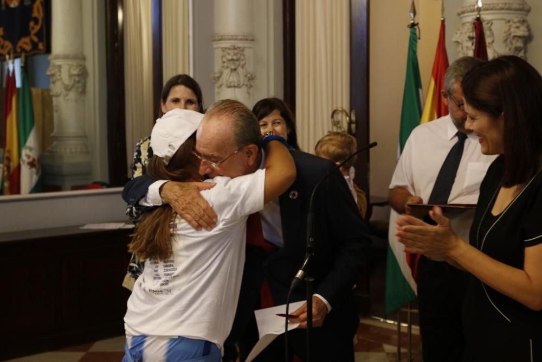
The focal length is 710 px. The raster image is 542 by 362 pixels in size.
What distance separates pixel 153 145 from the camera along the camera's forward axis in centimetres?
212

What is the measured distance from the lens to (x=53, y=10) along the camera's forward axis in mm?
5531

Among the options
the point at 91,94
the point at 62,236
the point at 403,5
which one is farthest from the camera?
the point at 403,5

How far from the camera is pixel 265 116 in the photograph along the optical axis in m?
3.66

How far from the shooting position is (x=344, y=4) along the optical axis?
224 inches

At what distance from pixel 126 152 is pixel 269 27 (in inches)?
66.1

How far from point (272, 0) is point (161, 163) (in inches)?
176

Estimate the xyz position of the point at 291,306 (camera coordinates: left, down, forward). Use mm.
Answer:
(-61, 375, 2129)

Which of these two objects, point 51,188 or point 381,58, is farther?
point 381,58

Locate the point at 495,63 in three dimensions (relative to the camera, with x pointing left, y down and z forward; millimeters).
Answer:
(-646, -337, 2053)

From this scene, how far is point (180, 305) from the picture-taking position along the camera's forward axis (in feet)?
6.14

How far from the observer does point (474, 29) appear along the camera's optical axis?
4.49 m

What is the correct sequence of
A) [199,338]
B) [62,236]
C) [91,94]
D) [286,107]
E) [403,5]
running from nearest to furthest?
1. [199,338]
2. [286,107]
3. [62,236]
4. [91,94]
5. [403,5]

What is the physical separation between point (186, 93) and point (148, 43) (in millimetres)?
2709

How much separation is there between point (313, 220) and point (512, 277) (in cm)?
55

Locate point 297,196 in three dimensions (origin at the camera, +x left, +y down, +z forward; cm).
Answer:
(-8, 5, 214)

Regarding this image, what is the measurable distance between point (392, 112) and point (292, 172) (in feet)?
21.4

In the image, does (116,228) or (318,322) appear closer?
(318,322)

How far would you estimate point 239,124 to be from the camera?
1976 millimetres

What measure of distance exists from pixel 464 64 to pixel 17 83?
11.7 feet

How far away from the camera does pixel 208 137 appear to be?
6.40ft

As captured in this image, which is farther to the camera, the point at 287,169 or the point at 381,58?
the point at 381,58

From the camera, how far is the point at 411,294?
479cm
